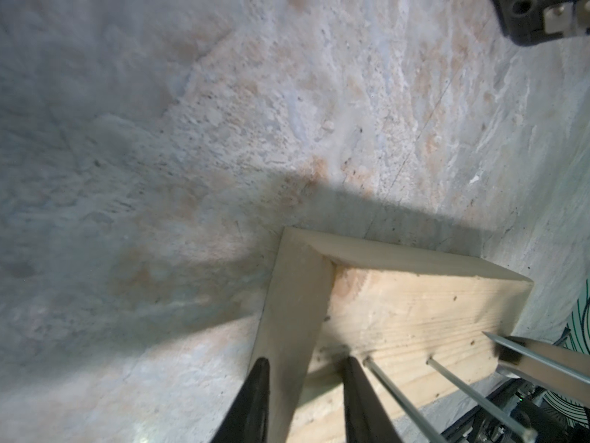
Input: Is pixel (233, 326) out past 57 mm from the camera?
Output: Yes.
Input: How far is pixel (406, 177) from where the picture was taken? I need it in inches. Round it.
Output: 5 in.
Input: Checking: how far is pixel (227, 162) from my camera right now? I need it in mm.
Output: 90 mm.
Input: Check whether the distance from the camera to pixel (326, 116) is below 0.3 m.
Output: Yes.
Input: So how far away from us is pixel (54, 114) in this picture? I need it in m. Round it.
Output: 0.07 m.
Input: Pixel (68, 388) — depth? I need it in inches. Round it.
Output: 3 in.
